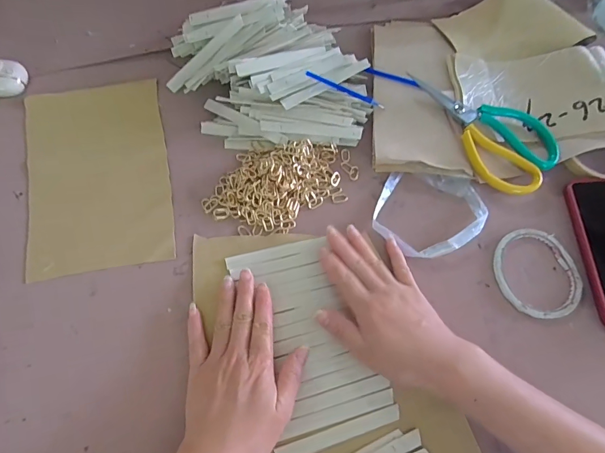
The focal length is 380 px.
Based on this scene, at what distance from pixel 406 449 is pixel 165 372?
22.5 cm

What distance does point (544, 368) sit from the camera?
36.4cm

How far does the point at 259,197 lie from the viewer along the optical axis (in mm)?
413

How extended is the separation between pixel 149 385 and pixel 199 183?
0.689ft

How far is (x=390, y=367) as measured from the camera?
1.066ft

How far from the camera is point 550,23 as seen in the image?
1.614ft

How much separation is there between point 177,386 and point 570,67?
1.862 ft

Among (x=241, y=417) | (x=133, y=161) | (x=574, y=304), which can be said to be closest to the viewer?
(x=241, y=417)

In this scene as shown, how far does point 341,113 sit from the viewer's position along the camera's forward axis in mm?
446

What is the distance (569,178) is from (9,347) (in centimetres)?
61.1

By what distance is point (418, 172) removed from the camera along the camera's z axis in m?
0.435

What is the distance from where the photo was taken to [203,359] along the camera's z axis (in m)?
0.344

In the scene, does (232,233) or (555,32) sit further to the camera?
(555,32)

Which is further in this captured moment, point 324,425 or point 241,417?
point 324,425

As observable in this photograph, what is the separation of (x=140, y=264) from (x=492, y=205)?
382 mm

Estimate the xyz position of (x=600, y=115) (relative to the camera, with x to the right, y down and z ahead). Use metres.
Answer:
(0.343, -0.128, 0.441)

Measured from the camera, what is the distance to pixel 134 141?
0.447m

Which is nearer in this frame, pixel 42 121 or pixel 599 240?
pixel 42 121

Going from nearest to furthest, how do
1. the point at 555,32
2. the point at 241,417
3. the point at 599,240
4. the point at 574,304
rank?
the point at 241,417, the point at 574,304, the point at 555,32, the point at 599,240

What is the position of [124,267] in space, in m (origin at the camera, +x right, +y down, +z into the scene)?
(-0.182, 0.042, 0.391)

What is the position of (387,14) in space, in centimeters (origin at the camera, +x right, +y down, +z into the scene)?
(11.8, -29.4, 53.2)

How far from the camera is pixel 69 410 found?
1.121 feet

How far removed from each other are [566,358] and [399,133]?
285 mm
